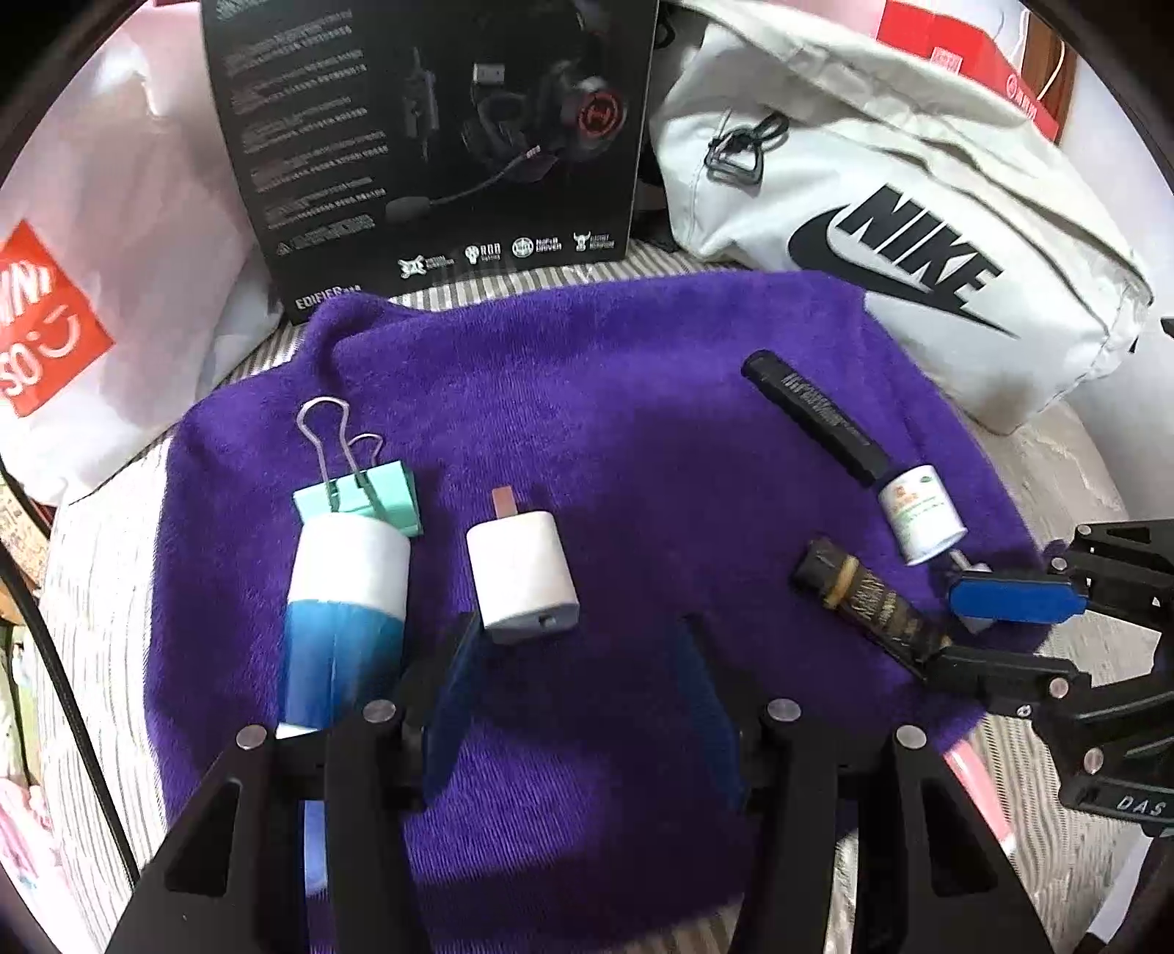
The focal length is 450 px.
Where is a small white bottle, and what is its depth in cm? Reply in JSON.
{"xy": [921, 514], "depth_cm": 13.5}
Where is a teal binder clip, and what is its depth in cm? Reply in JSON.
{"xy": [364, 492], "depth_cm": 13.6}
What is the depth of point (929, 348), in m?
0.192
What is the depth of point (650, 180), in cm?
24.0
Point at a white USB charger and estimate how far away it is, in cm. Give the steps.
Location: (522, 577)
Edges: (473, 573), (563, 551)
Apparent size = √((563 − 473)² + (573 − 551)²) = 93 px
Real size ≈ 2.5 cm
Distance = focal length × real size ÷ apparent size = 450 × 2.5 ÷ 93 = 12.1 cm
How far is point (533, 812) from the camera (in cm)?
10.8
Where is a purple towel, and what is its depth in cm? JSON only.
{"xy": [588, 412], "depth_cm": 17.8}
